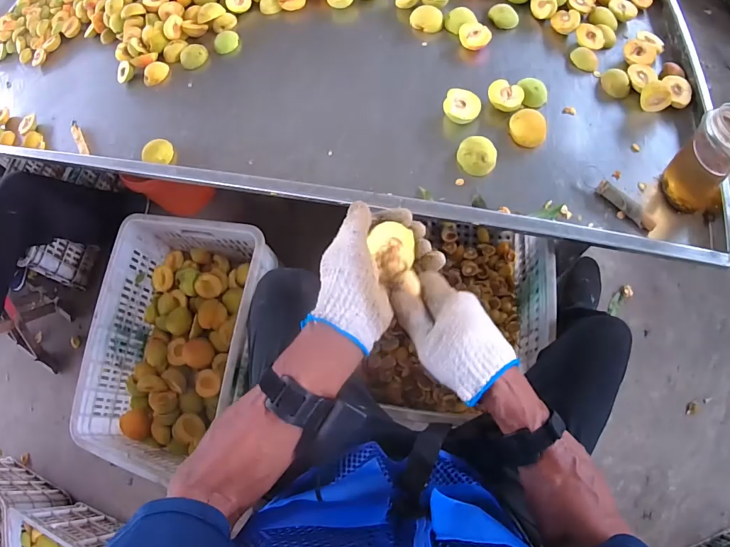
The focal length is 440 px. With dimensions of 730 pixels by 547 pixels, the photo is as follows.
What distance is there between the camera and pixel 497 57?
2.358 feet

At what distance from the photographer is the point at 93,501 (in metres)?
0.963

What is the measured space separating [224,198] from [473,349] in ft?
3.117

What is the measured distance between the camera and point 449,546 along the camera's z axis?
0.933 feet

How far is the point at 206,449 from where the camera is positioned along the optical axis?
36.8cm

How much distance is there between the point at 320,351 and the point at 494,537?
0.233 metres

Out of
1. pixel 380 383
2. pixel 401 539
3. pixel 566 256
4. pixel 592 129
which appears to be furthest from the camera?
pixel 380 383

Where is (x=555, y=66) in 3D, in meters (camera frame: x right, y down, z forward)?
(0.366, -0.380, 0.699)

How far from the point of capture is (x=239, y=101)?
2.527 feet

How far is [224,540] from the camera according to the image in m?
0.286

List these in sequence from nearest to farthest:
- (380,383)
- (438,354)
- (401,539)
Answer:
1. (401,539)
2. (438,354)
3. (380,383)

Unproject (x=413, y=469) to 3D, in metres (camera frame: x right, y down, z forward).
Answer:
(0.054, 0.216, 0.441)

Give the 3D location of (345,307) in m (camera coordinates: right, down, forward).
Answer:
(-0.017, 0.030, 0.389)

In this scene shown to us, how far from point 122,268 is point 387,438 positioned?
697 mm

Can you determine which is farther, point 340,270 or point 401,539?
point 340,270

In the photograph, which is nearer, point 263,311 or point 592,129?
point 263,311

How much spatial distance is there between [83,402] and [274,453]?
2.195ft

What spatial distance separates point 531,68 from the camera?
70.0 centimetres

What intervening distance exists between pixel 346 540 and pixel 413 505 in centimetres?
10.0

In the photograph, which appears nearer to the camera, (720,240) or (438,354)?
(438,354)

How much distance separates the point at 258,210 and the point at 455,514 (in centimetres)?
95.8

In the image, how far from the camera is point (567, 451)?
0.354m

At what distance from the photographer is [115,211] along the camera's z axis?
1213 mm
